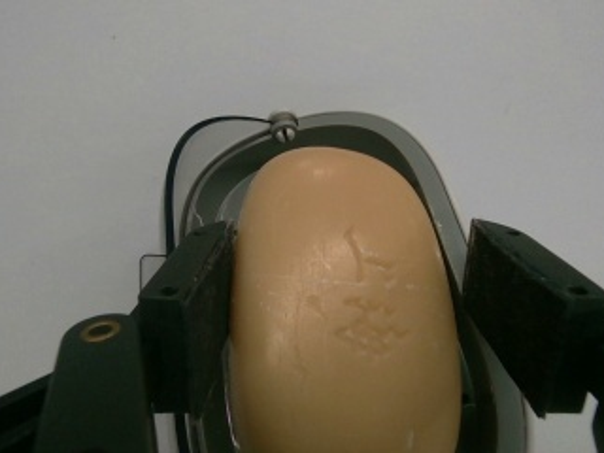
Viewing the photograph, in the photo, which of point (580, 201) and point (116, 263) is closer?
point (116, 263)

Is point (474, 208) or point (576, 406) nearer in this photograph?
point (576, 406)

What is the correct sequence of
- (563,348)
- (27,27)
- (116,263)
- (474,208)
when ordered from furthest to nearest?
(27,27) → (474,208) → (116,263) → (563,348)

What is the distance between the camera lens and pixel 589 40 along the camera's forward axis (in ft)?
0.824

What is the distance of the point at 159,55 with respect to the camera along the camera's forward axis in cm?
21.6

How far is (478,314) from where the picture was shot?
3.48 inches

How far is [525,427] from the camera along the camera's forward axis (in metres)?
0.092

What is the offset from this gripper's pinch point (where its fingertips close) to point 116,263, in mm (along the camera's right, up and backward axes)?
(-84, -7, -49)

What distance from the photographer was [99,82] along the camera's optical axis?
8.06 inches

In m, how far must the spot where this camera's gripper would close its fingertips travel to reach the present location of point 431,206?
0.030

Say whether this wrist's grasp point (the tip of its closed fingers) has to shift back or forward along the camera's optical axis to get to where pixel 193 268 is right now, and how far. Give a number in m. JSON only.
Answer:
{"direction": "back", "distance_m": 0.039}

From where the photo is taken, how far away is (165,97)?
203 mm

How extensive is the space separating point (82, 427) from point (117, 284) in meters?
0.119

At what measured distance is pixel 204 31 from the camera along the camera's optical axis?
228mm

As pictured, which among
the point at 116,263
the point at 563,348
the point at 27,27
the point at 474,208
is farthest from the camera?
the point at 27,27

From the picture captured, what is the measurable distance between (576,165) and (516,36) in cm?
9.6

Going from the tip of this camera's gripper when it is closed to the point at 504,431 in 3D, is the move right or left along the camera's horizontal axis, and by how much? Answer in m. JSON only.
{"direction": "right", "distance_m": 0.035}

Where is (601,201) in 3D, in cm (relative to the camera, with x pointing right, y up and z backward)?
(14.4, 1.2, -19.4)

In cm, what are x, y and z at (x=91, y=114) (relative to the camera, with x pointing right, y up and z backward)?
(-10.0, 5.3, -19.5)

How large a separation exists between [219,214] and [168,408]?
8.3cm

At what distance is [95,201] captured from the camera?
0.174 meters

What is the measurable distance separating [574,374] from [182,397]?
65 mm

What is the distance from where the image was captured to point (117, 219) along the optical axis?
0.560ft

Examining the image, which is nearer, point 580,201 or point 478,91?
point 580,201

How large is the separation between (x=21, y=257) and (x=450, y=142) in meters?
0.196

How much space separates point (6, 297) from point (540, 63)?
29.1cm

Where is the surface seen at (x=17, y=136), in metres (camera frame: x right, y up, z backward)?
(-0.129, 0.041, -0.186)
